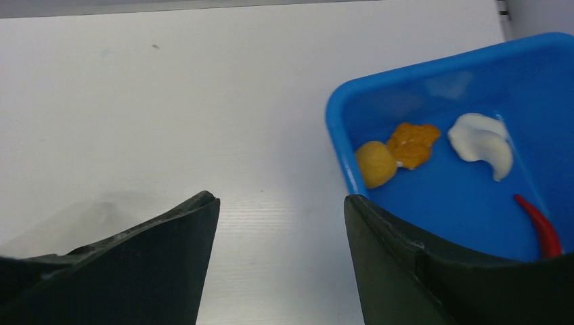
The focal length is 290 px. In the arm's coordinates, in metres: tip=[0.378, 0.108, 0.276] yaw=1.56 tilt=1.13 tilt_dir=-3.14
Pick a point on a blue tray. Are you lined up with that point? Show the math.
Blue tray: at (507, 80)
Going straight down, the gripper lands at: (287, 222)
Gap right in the image: about 0.288 m
Gap up in the image: about 0.180 m
Image right, in the arm's axes = (cos(yaw), sin(yaw)) = (cos(1.56), sin(1.56)) = (0.011, 1.000)
Image up, in the arm's axes = (-sin(yaw), cos(yaw)) = (-1.000, 0.011)
Move = gap right * image right + gap up * image up = 0.288 * (0.011, 1.000) + 0.180 * (-1.000, 0.011) = (-0.177, 0.290) m
New position = tip + move = (0.378, 0.108) + (-0.177, 0.290) = (0.201, 0.398) m
Distance to move = sqrt((-0.177)^2 + 0.290^2) = 0.340 m
Lined up (within 0.02 m)? 0.340 >= 0.02, so no
